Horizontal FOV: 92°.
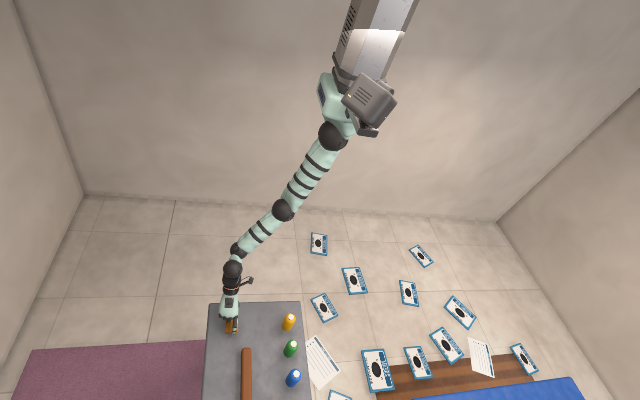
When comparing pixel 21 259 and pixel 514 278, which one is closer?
pixel 21 259

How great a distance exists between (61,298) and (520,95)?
3410mm

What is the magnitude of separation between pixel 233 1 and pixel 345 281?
2024 millimetres

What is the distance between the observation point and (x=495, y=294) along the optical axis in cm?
288.9

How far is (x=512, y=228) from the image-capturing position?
344.6cm

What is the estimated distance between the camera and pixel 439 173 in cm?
286.9

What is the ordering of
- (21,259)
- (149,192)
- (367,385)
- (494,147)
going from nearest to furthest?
(21,259)
(367,385)
(149,192)
(494,147)

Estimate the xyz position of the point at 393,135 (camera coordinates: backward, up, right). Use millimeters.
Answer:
(-2450, 507, 578)

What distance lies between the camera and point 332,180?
272.1 centimetres

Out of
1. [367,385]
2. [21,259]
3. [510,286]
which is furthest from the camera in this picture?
[510,286]

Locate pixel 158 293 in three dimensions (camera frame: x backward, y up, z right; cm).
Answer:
(-206.6, -62.0, -107.1)

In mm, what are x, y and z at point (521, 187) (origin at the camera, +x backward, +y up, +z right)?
(-3229, 130, 2089)

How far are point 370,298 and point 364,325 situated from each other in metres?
0.24

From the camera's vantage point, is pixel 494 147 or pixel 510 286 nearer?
pixel 494 147

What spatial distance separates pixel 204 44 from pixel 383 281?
215.4 centimetres

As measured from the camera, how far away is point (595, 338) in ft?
8.63

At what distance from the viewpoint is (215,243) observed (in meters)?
2.44

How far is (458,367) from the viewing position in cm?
229.0

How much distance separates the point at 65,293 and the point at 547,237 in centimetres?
398.7

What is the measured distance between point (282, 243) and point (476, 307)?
5.849 ft

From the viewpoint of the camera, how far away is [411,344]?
7.614ft

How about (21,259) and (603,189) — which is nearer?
(21,259)

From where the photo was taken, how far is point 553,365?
2.54 metres
